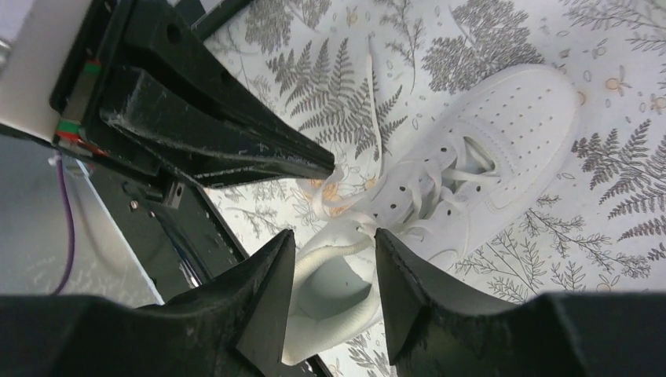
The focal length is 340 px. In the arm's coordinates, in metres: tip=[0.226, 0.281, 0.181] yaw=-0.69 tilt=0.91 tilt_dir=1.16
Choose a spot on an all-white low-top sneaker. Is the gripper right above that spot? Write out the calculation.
All-white low-top sneaker: pixel (470, 177)
Where the gripper would land: (373, 219)
Gap right in the picture ≈ 0.058 m
Gap up in the picture ≈ 0.026 m
Picture right, in the arm's axes = (cos(yaw), sin(yaw)) = (cos(-0.69), sin(-0.69)) = (0.771, -0.637)
Picture up, in the arm's axes = (-sin(yaw), cos(yaw)) = (0.637, 0.771)
Move = gap right × picture right + gap up × picture up = 0.058 × (0.771, -0.637) + 0.026 × (0.637, 0.771) = (0.061, -0.017) m
New position = tip + move = (0.226, 0.281) + (0.061, -0.017) = (0.287, 0.264) m
Distance to move = √(0.061² + (-0.017)²) = 0.063 m
Lined up (within 0.02 m)? 0.063 ≥ 0.02, so no
